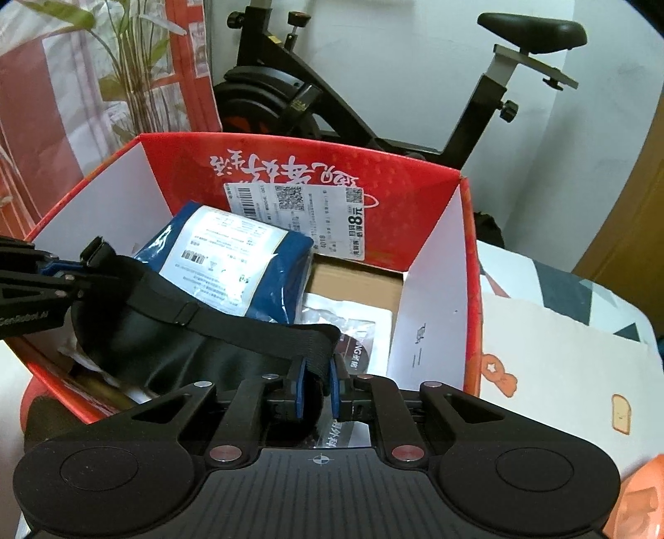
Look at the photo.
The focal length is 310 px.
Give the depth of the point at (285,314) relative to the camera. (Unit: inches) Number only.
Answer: 8.9
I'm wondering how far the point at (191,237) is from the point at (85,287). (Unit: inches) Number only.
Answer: 4.2
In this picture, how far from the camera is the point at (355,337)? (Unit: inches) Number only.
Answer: 9.3
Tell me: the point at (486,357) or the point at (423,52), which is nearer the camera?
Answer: point at (486,357)
